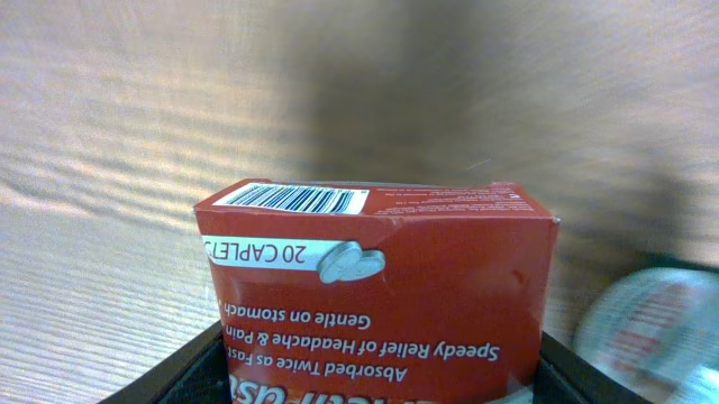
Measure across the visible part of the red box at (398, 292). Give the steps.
Actual size ≈ 6.1 cm
Edge pixels: (217, 290), (545, 295)
Apparent size = sqrt((545 - 217)^2 + (295 - 290)^2) = 328 px
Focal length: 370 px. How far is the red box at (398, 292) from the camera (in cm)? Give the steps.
Depth = focal length * actual size / apparent size = 370 * 6.1 / 328 = 6.9 cm
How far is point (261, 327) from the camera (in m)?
0.07
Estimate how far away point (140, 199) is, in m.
0.18
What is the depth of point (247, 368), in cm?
7.2
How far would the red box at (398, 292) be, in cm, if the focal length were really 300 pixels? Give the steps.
Depth = focal length * actual size / apparent size = 300 * 6.1 / 328 = 5.6 cm
